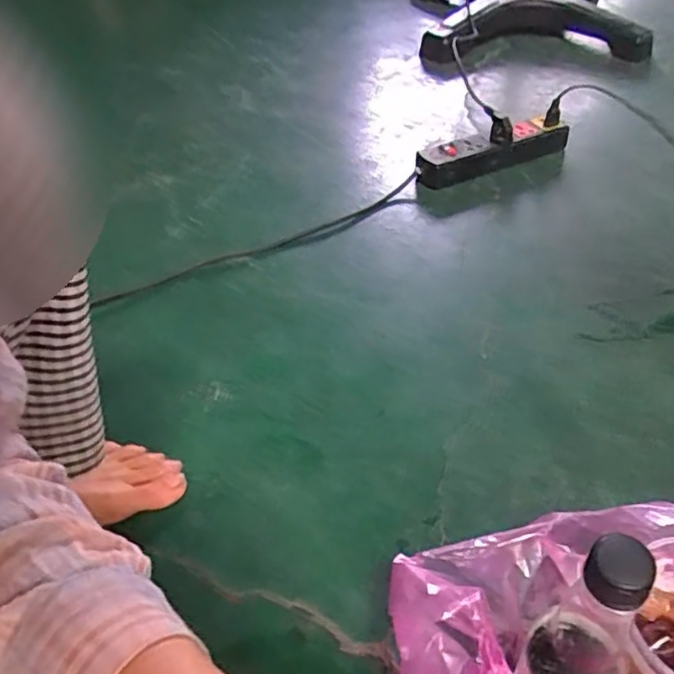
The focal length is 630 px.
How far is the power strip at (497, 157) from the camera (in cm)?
97.3
